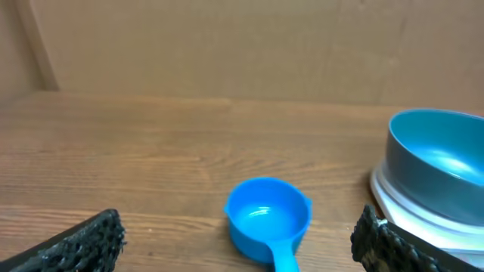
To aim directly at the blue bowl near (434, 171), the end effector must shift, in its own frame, down.
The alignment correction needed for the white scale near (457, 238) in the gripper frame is 227 mm to the right and 137 mm down.
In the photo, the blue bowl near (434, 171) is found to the right of the gripper.
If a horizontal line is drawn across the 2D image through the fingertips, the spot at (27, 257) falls below it.
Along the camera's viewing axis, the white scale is 256 mm out.
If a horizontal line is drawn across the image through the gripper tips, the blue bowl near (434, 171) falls above it.
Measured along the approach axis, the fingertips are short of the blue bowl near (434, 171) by 126 mm.
